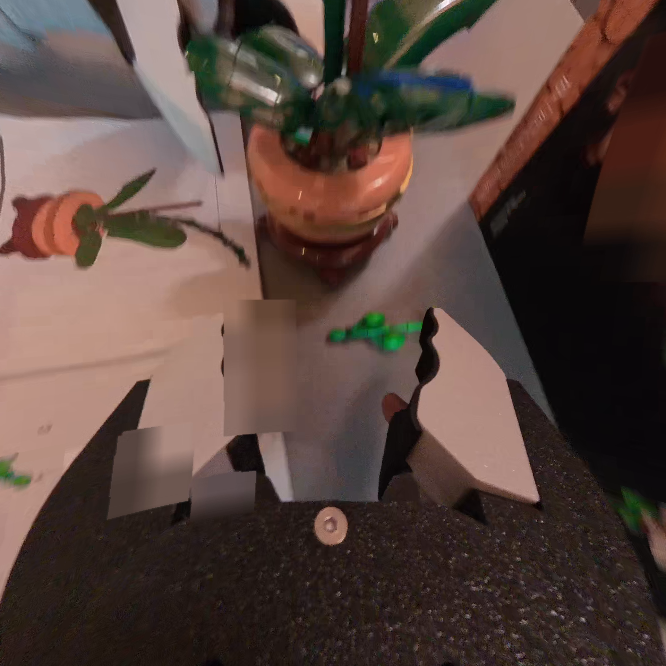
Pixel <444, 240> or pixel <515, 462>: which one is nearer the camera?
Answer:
Pixel <515, 462>
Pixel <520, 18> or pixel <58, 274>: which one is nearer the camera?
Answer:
Pixel <58, 274>
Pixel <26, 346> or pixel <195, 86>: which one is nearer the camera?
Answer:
Pixel <195, 86>
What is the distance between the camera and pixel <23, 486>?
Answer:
About 14.7 cm
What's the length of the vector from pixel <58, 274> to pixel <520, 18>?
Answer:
About 46.9 cm
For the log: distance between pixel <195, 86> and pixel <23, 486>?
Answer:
About 22.5 cm
